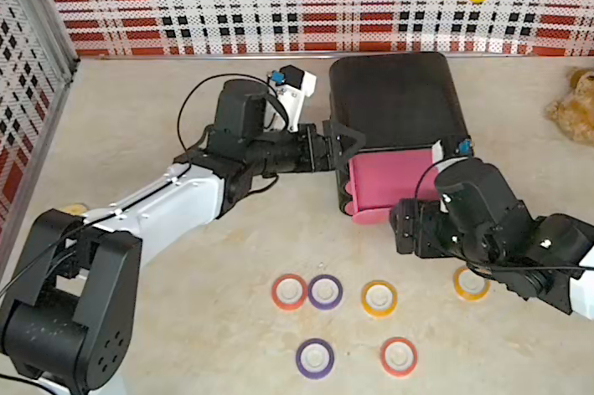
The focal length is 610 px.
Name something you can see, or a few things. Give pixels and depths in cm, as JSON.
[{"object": "purple tape roll", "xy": [315, 356], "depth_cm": 86.6}]
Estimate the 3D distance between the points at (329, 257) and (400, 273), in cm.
11.2
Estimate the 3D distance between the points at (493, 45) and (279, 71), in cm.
60.2
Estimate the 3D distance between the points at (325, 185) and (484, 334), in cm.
35.0
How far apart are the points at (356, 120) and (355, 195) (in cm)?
12.3
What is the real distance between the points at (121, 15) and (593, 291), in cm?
100.9
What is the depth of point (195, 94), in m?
0.796
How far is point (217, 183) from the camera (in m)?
0.671
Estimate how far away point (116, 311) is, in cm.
49.0
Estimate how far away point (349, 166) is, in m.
0.876
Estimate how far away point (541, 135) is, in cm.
112.0
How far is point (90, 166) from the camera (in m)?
1.087
